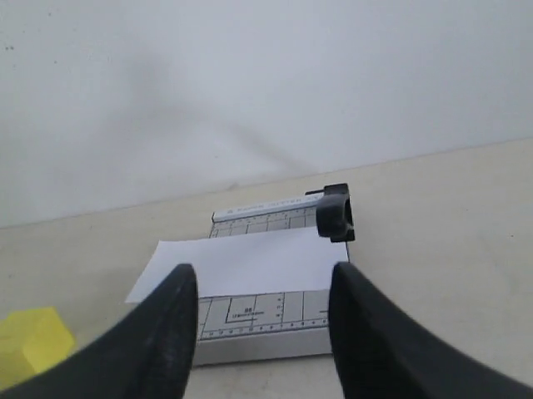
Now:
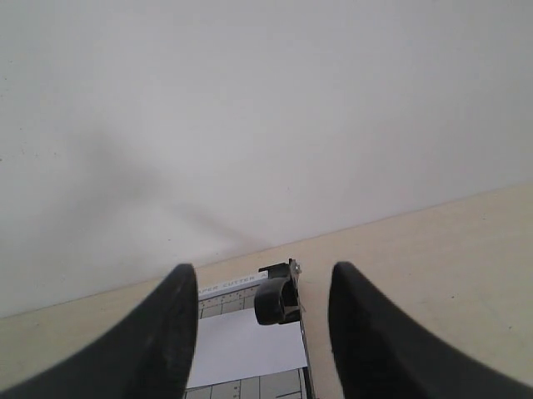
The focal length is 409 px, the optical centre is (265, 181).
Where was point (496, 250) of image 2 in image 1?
out of view
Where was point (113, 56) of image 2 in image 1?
out of view
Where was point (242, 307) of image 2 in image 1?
[288, 226]
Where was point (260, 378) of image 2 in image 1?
[304, 293]
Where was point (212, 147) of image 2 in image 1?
[267, 62]
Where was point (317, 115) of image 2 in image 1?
[385, 32]
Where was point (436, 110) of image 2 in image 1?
[523, 32]
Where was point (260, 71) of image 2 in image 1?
out of view
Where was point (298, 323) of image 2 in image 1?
[345, 246]
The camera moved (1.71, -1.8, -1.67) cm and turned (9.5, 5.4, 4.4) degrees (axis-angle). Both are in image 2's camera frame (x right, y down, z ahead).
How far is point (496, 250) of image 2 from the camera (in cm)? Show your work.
In image 1: out of view, so can't triangulate
Depth by eye ~ 53.5 cm
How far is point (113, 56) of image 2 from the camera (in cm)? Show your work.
In image 1: out of view, so can't triangulate
Depth by eye ~ 57.4 cm
